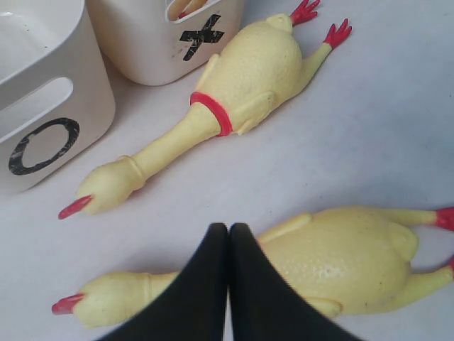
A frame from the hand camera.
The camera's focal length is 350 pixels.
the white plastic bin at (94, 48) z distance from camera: 10.8 inches
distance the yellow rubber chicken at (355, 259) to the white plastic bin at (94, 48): 9.9 inches
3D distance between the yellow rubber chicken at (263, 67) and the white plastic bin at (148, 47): 4.2 inches
